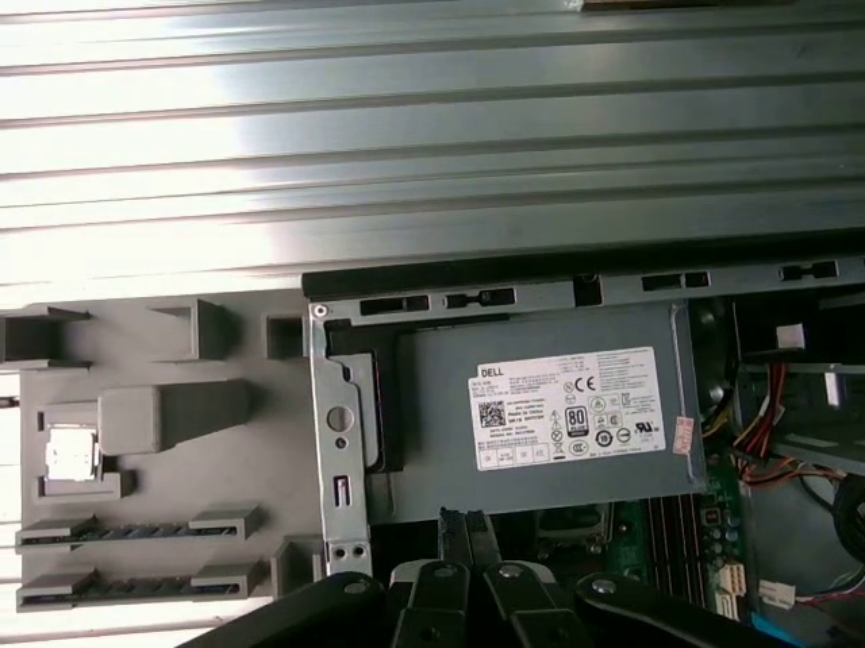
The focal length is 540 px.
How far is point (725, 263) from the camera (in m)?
0.212
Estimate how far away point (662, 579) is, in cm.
34.7
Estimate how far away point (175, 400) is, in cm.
24.5
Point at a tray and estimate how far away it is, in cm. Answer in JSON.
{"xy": [175, 407], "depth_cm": 24.4}
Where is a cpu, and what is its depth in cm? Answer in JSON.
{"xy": [69, 452], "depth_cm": 34.9}
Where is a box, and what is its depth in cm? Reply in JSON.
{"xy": [541, 417], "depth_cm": 21.7}
